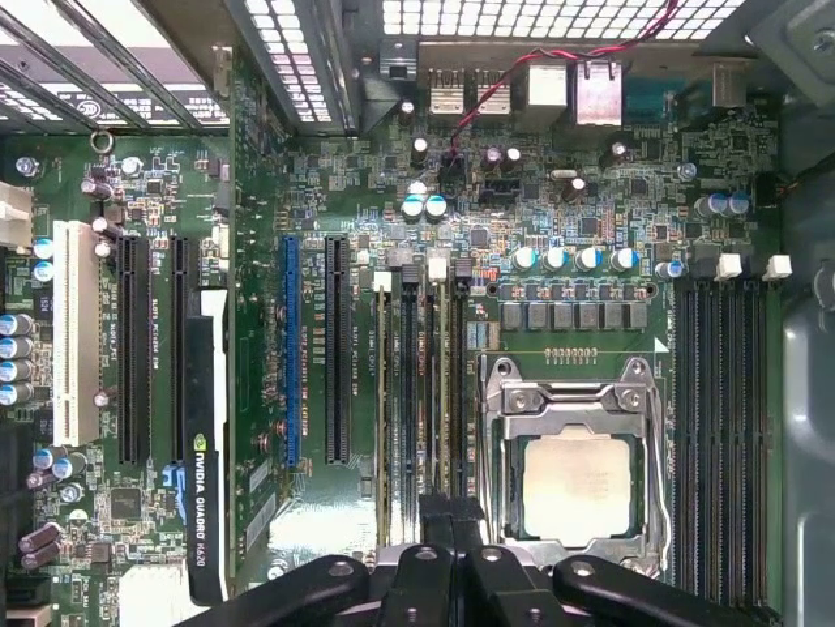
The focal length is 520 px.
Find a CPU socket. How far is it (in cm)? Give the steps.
Pixel: (574, 483)
Edges: (480, 466), (663, 466)
Span in pixels = 663 - 480 = 183 px
Physical span: about 7.4 cm
Depth = focal length * physical span / span in pixels = 520 * 7.4 / 183 = 21.0 cm
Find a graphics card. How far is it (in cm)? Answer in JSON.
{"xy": [202, 443], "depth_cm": 14.1}
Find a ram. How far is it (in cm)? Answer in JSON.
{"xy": [445, 391], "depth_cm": 21.1}
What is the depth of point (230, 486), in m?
0.140
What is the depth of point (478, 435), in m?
0.210
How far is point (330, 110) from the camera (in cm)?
18.8
